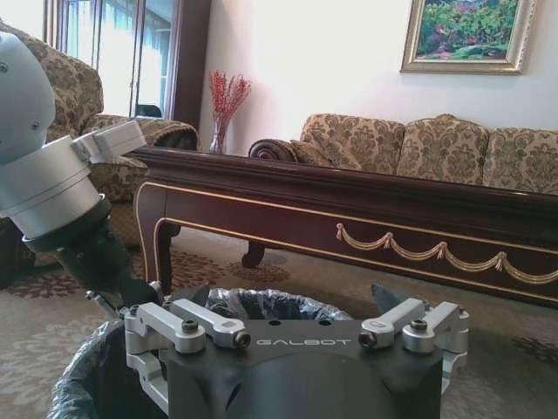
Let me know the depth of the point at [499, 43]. 238 cm
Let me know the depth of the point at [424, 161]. 232 cm
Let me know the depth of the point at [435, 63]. 254 cm
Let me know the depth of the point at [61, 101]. 165 cm
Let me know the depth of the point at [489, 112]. 244 cm
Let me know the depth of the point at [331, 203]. 79 cm
